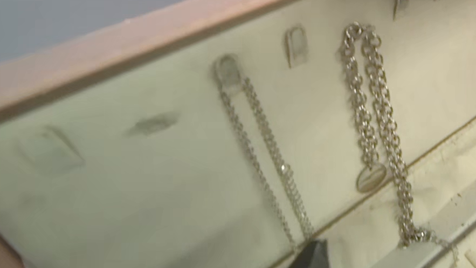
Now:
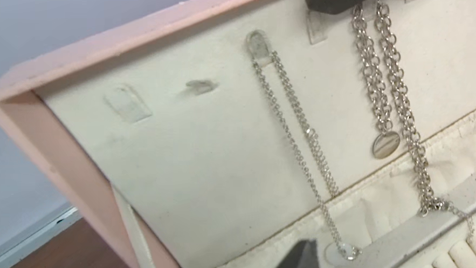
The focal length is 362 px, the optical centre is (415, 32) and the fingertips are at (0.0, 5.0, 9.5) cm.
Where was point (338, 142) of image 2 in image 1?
[315, 177]
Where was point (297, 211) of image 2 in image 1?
[267, 261]
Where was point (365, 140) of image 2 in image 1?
[348, 174]
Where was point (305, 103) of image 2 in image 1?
[280, 136]
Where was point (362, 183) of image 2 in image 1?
[340, 220]
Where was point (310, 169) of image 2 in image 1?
[283, 210]
